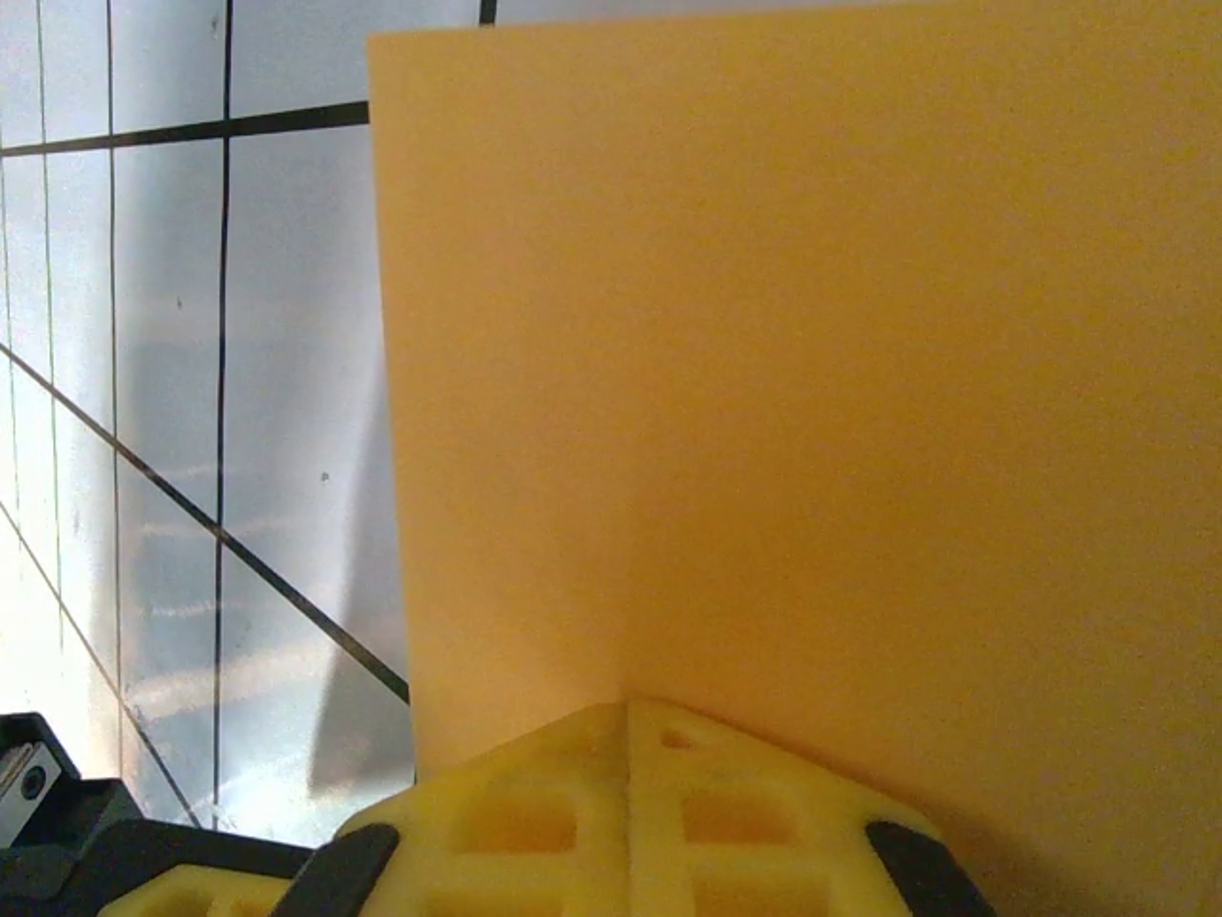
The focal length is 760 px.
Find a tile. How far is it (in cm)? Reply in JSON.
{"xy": [308, 430], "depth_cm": 15.6}
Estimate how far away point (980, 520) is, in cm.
6.1
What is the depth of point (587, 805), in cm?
6.7
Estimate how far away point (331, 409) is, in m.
0.15
